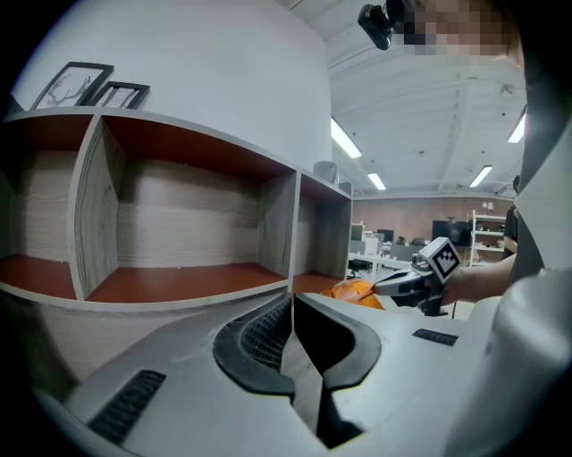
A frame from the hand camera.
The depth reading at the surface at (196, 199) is 9.4 in.
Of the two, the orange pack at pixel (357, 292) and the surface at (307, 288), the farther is the surface at (307, 288).
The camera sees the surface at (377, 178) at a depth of 116.9 in.
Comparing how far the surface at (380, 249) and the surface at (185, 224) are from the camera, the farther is the surface at (380, 249).
